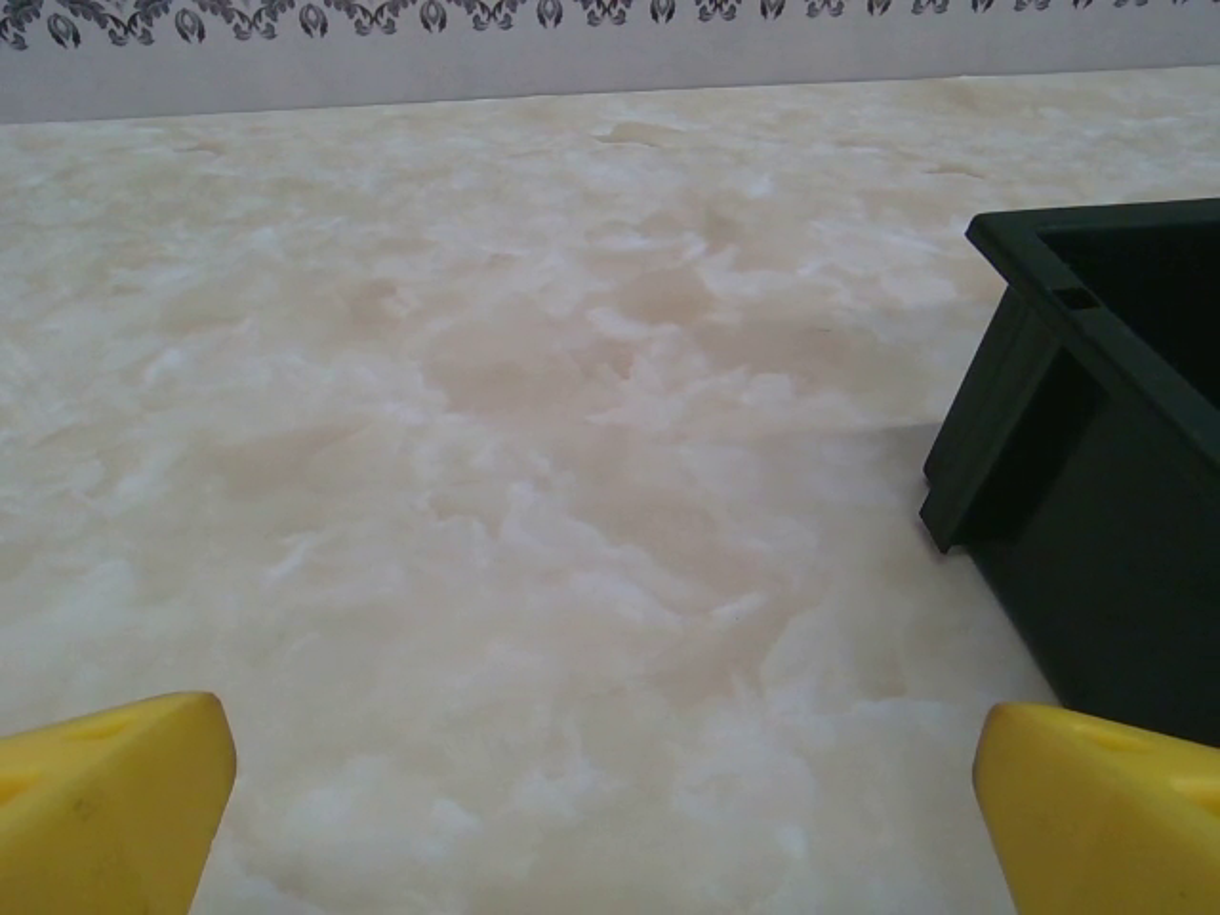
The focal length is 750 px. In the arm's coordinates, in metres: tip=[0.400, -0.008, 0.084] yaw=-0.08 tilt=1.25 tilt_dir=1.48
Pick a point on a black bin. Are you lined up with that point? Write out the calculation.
Black bin: at (1106, 496)
Where the gripper would land if lowered vertically: (592, 906)
Offset right in the image: about 0.099 m
Offset up in the image: about 0.057 m
Image right, in the arm's axes = (cos(yaw), sin(yaw)) = (cos(-0.08), sin(-0.08)) = (0.997, -0.080)
Image up, in the arm's axes = (-sin(yaw), cos(yaw)) = (0.080, 0.997)
Move = offset right * image right + offset up * image up = 0.099 * (0.997, -0.080) + 0.057 * (0.080, 0.997) = (0.103, 0.049) m
Target = tip + move = (0.400, -0.008) + (0.103, 0.049) = (0.503, 0.041) m
Length of the move = sqrt(0.103^2 + 0.049^2) = 0.114 m
Lined up (within 0.02 m)? 0.114 >= 0.02, so no
